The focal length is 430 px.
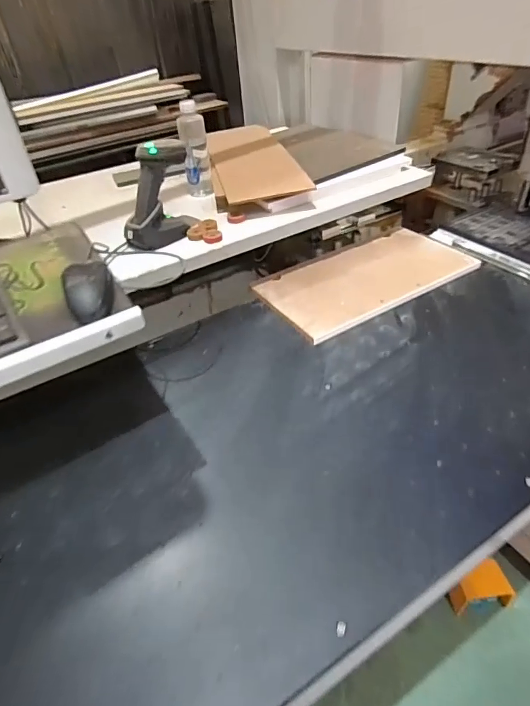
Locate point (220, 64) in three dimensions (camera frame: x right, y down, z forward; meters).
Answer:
(-0.213, -1.394, 2.073)

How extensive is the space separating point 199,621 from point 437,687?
40.08 inches

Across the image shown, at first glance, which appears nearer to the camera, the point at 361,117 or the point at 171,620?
the point at 171,620

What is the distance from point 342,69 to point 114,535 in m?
1.177

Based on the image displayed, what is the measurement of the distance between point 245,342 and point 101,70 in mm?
1819

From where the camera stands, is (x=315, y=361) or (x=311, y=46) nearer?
(x=315, y=361)

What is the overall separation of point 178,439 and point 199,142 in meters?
0.658

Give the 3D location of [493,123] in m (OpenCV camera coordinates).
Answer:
(1.004, -1.007, 1.887)

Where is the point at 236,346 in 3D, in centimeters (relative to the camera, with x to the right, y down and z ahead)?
(-5.2, -1.2, 77.5)

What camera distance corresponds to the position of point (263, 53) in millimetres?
1371

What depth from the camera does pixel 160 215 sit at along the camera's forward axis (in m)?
0.808

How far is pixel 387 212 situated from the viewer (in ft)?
4.514

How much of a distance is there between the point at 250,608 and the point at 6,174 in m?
0.638

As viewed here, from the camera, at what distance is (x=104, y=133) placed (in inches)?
72.00

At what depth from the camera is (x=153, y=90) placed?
75.13 inches

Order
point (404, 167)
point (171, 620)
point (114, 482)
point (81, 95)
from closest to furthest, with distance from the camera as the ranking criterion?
point (171, 620) < point (114, 482) < point (404, 167) < point (81, 95)

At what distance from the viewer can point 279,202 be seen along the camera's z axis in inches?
34.68

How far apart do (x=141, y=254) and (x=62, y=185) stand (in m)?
0.406

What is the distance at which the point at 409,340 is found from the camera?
755 millimetres

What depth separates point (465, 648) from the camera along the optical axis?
3.744ft

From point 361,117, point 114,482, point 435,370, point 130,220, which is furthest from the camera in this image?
point 361,117

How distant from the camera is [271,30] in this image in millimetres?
1324

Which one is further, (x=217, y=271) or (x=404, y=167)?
(x=217, y=271)
